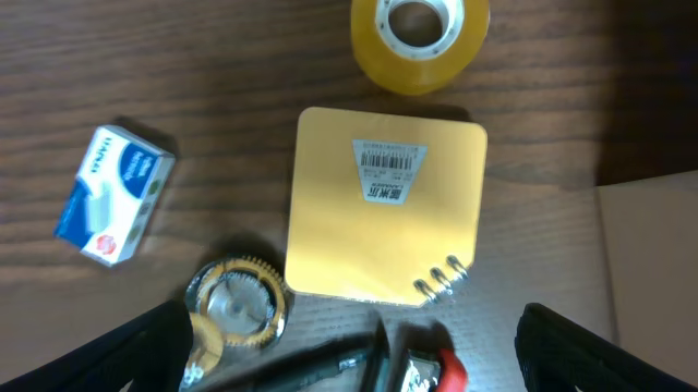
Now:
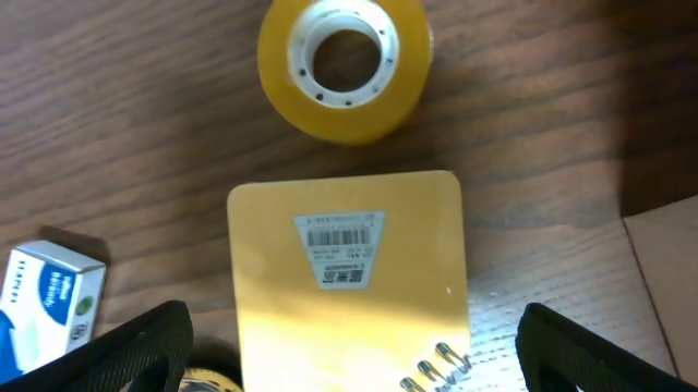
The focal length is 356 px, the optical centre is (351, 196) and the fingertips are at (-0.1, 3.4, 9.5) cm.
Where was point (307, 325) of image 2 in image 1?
[349, 226]
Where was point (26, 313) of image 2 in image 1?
[104, 183]
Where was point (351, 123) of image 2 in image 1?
[414, 73]
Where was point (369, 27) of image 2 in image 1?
[440, 3]
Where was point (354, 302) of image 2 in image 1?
[390, 215]
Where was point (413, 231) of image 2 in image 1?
[446, 166]
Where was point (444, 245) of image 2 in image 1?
[468, 183]
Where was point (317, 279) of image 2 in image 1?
[364, 192]
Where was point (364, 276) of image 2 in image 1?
[402, 195]
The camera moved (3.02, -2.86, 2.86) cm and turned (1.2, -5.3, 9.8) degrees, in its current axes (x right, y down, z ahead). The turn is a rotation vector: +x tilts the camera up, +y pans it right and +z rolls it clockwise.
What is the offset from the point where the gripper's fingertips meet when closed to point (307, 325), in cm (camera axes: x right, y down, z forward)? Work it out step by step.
Match in image 1: (349, 226)
Lens distortion: small
Corrected for the turn = (349, 226) rotated by (-1.2, 5.3, -9.8) degrees = (388, 231)
Parallax in y = 231 − 325 = -94 px
Pixels from centre = 231 − 196 = 35 px
Depth = (focal length × move down − pixels from centre × move ahead) ÷ parallax = (356 × (-2.86) − 35 × 2.86) ÷ (-94) = (-1018.16 − 100.1) ÷ (-94) = -1118.26 ÷ (-94) = 11.9 cm
Right of the camera = (x − centre x) × depth ÷ focal length = (307 − 351) × 11.9 ÷ 356 = -1.5 cm
Down from the camera = (y − centre y) × depth ÷ focal length = (325 − 196) × 11.9 ÷ 356 = 4.3 cm
From the fingertips = (right, down, depth) − fingertips = (-1.5, 4.3, 11.9) − (-0.1, 3.4, 9.5) = (-1.4, 0.9, 2.4) cm
Between the fingers? no
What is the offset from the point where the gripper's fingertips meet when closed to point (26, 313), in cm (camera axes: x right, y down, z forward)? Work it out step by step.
Match in image 1: (104, 183)
Lens distortion: small
Corrected for the turn = (104, 183) rotated by (-1.2, 5.3, -9.8) degrees = (152, 228)
Parallax in x = 152 − 26 = 126 px
Pixels from centre = 152 − 351 = -199 px
Depth = (focal length × move right − pixels from centre × move ahead) ÷ parallax = (356 × 3.02 − (-199) × 2.86) ÷ 126 = (1075.12 − (-569.14)) ÷ 126 = 1644.26 ÷ 126 = 13.0 cm
Right of the camera ≈ -12.0 cm
Down from the camera ≈ 4.4 cm
From the fingertips = (right, down, depth) − fingertips = (-12.0, 4.4, 13.0) − (-0.1, 3.4, 9.5) = (-11.9, 1.0, 3.5) cm
Between the fingers? no
